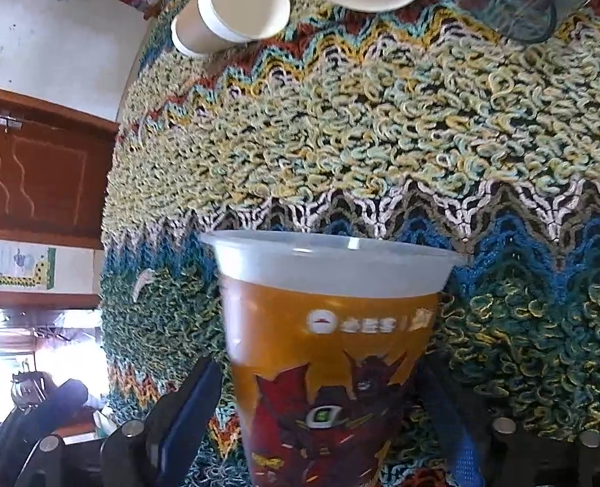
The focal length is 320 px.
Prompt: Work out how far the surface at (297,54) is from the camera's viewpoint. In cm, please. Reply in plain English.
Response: 19.4 centimetres, roughly.

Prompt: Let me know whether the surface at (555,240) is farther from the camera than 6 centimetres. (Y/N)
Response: Y

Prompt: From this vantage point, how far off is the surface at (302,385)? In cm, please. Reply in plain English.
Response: 8.1 centimetres, roughly.

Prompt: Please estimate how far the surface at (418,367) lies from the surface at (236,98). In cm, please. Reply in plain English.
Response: About 21.6 centimetres, straight-line.

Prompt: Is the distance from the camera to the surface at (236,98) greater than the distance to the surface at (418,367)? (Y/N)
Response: Y

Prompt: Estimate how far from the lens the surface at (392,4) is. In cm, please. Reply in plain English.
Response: Maybe 14.6 centimetres.

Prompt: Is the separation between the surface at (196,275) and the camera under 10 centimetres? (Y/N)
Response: N

